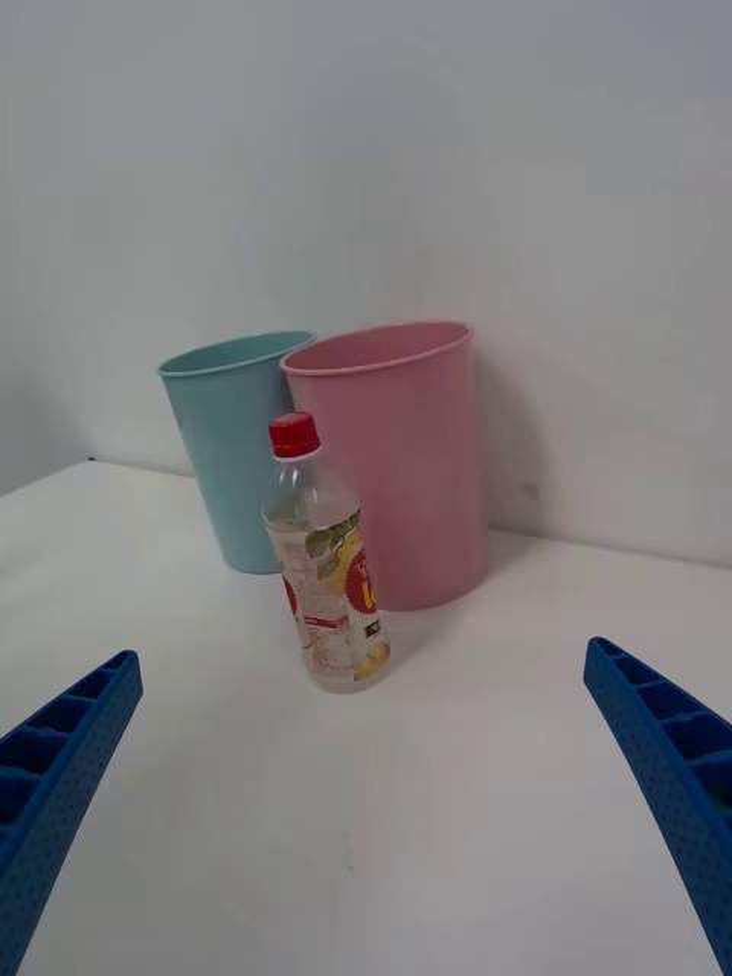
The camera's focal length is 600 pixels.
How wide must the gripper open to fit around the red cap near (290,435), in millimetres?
29 mm
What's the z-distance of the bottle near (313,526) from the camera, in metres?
0.395 m
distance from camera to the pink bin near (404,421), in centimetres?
45.5 cm
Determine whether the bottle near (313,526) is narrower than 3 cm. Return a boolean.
False
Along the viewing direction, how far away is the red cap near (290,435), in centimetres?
38.6 cm
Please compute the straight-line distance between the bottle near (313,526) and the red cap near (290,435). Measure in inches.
2.4 in
